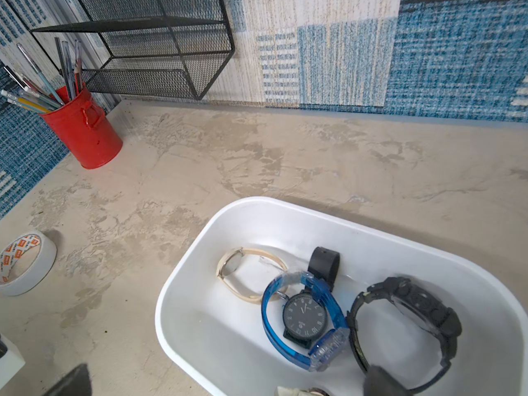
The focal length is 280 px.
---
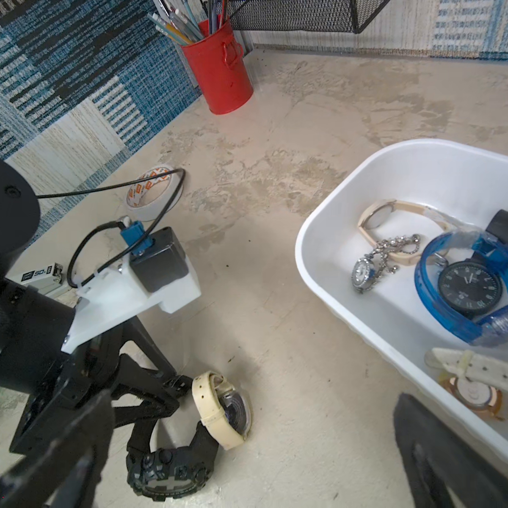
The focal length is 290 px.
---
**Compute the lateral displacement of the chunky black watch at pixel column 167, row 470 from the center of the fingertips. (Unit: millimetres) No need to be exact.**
Approximately 61 mm left.

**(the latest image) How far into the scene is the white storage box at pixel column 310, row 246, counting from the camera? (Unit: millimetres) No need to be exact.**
Estimated at 246 mm.

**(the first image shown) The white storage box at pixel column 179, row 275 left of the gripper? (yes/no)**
Yes.

